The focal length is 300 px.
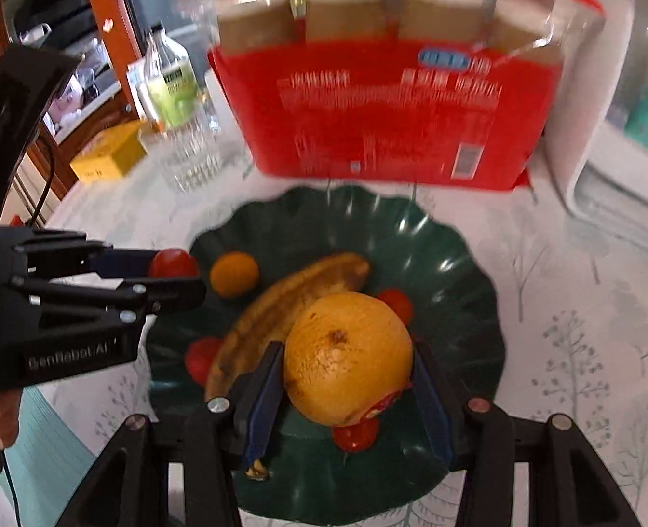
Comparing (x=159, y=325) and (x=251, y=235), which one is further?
(x=251, y=235)

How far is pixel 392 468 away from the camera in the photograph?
0.421 feet

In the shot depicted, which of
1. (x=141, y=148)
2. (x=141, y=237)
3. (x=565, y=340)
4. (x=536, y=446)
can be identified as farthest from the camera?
(x=141, y=148)

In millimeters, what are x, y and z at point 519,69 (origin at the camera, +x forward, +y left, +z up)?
(134, -129, 134)

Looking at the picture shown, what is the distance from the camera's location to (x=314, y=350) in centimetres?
9.9

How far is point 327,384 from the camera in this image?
9.4 centimetres

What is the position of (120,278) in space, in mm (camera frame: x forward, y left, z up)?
(151, 127, -8)

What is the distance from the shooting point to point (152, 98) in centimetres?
33.7

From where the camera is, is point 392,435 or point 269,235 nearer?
point 392,435

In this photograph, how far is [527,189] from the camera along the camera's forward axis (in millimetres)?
249

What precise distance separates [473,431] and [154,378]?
190 millimetres

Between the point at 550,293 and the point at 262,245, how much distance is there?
238 mm

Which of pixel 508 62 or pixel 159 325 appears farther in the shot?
pixel 159 325

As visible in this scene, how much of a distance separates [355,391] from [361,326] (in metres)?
0.023

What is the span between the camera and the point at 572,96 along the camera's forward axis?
17.1 centimetres

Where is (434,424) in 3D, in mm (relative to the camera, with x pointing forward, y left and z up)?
(77, -33, -50)

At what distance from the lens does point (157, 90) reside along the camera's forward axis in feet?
1.053

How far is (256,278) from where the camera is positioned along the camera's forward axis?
208 mm

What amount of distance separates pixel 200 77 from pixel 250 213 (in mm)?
299

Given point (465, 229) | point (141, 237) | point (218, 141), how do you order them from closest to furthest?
1. point (465, 229)
2. point (141, 237)
3. point (218, 141)

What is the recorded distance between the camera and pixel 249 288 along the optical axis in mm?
207

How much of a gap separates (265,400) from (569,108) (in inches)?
13.22

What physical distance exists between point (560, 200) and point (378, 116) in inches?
8.52
